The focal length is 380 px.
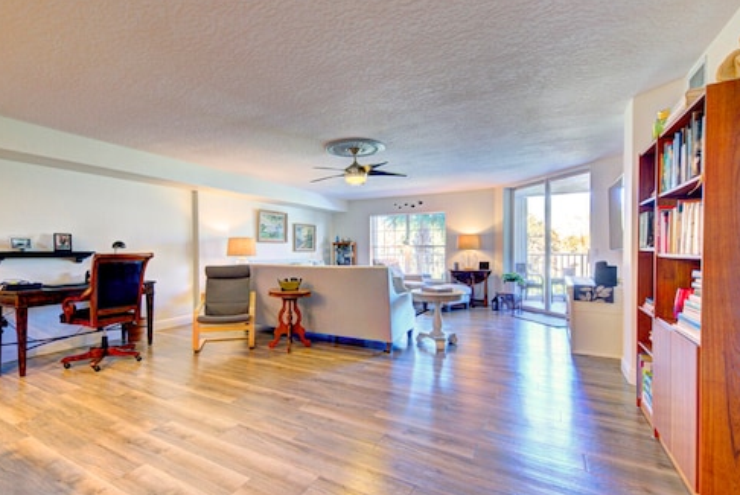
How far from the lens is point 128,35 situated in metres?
1.97

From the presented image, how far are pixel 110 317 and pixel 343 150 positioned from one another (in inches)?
118

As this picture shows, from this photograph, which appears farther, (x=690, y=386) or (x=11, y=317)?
(x=11, y=317)

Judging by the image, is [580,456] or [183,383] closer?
[580,456]

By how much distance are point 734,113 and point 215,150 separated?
4333 millimetres

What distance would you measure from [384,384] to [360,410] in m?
0.54

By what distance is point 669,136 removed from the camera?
7.61 ft

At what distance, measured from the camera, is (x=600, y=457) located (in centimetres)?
213

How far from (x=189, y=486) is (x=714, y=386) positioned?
7.70 feet

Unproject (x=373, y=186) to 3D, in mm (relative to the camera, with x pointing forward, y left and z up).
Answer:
(7183, -39, 1165)

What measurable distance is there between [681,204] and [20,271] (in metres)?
5.54

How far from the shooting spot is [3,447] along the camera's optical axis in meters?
2.01

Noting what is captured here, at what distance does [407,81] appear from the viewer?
2700 millimetres

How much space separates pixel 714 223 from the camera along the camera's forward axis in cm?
164

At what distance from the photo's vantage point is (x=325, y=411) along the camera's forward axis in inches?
103

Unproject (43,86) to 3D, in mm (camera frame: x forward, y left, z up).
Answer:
(2531, 2356, 1162)

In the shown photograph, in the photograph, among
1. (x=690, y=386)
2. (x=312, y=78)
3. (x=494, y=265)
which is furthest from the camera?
(x=494, y=265)

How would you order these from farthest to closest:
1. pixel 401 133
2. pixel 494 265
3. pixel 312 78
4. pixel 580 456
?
pixel 494 265
pixel 401 133
pixel 312 78
pixel 580 456

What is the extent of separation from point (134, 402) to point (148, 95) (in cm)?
233

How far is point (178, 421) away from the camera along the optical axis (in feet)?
7.93

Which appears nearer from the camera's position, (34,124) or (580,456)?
(580,456)

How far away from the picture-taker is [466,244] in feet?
24.8

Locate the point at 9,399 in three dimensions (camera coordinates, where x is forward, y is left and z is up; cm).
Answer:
(266, 274, -115)
